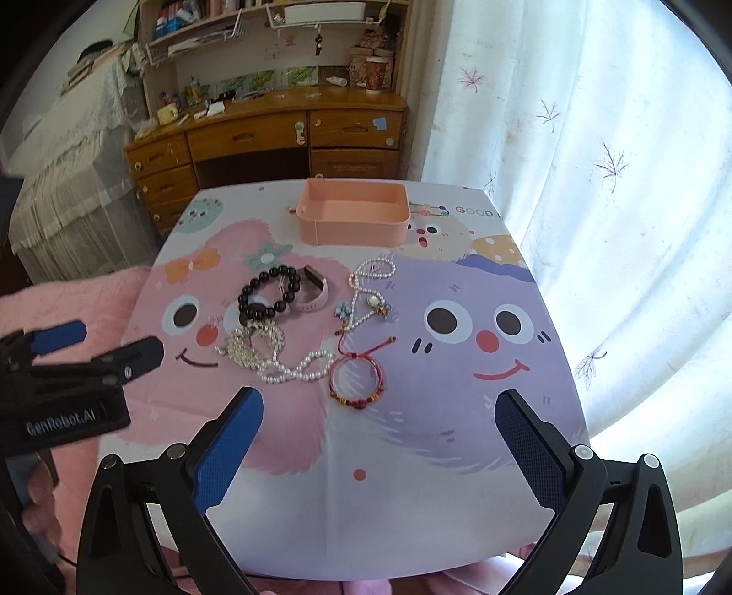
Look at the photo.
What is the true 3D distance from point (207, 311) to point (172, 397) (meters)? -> 0.130 meters
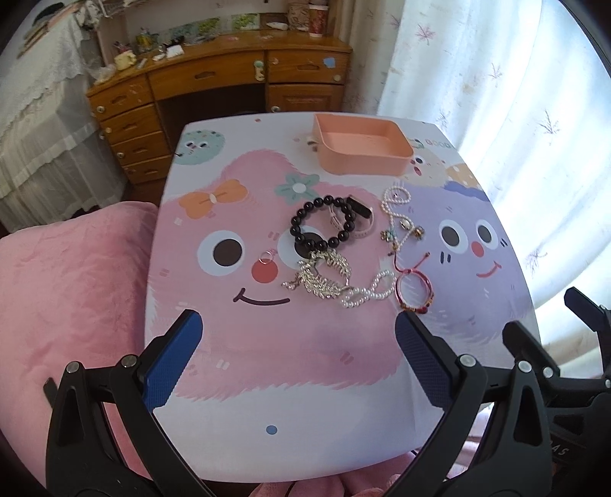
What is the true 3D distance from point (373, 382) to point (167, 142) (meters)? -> 1.217 meters
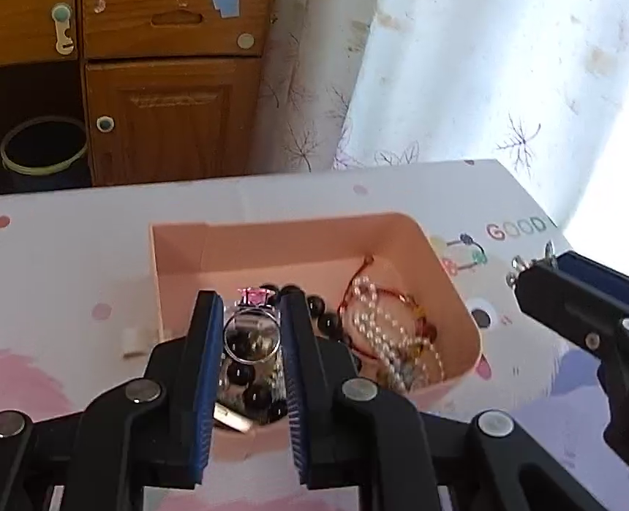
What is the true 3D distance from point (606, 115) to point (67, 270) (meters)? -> 0.459 meters
